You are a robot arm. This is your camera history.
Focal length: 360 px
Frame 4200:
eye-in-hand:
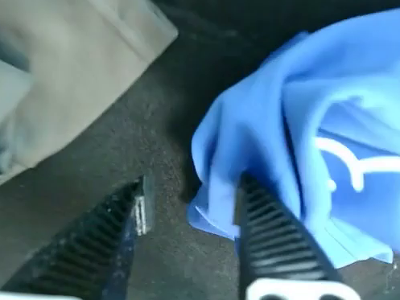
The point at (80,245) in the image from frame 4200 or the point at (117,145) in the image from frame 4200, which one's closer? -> The point at (80,245) in the image from frame 4200.
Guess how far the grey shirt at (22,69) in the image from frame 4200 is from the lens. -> Roughly 0.17 m.
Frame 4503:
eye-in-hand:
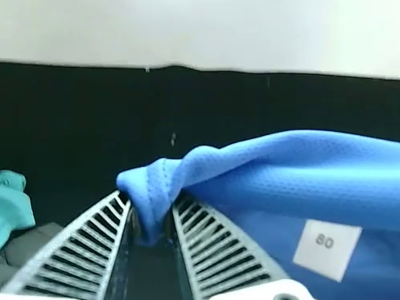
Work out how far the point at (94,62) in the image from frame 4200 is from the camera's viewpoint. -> Roughly 0.17 m.
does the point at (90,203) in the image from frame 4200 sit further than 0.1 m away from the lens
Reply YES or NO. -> YES.
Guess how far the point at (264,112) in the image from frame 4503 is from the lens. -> Roughly 0.58 m.
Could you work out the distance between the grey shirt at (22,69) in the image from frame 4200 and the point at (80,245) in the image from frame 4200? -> Roughly 0.11 m.
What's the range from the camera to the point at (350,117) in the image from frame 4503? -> Roughly 0.54 m.
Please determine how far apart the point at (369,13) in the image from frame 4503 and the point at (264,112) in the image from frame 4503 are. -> Roughly 0.20 m.
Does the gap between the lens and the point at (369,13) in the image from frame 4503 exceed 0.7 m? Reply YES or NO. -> NO.
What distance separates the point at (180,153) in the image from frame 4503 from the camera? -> Roughly 0.56 m.
